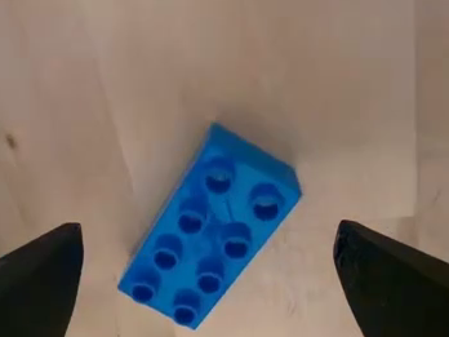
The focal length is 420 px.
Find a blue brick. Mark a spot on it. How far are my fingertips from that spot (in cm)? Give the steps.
Where the fingertips would meet: at (216, 243), depth ≈ 11.0 cm
Blue brick: at (210, 225), depth ≈ 13.9 cm
Ahead = object depth - fingertip depth = 13.9 - 11.0 = 2.9 cm
Right of the fingertips ≈ 0.1 cm
Down from the fingertips ≈ -0.1 cm
Total distance = √(ahead² + right² + down²) = √(2.9² + 0.1² + (-0.1)²) = 2.9 cm
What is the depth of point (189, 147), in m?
0.15
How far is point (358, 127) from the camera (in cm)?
13.5
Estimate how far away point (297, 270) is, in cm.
15.9
